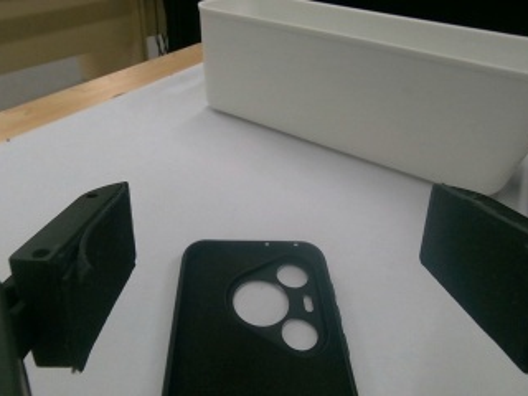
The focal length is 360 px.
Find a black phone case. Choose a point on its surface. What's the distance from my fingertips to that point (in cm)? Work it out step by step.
Where the fingertips would meet: at (272, 204), depth ≈ 11.2 cm
Black phone case: at (231, 358), depth ≈ 16.1 cm
Forward = object depth - fingertip depth = 16.1 - 11.2 = 4.9 cm
Right of the fingertips ≈ -1.4 cm
Down from the fingertips ≈ 7.0 cm
Total distance = √(forward² + right² + down²) = √(4.9² + (-1.4)² + 7.0²) = 8.7 cm
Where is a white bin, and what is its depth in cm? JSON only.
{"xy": [434, 98], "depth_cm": 24.0}
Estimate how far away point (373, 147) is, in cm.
28.4
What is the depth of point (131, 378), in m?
0.155
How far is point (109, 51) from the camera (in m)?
1.597
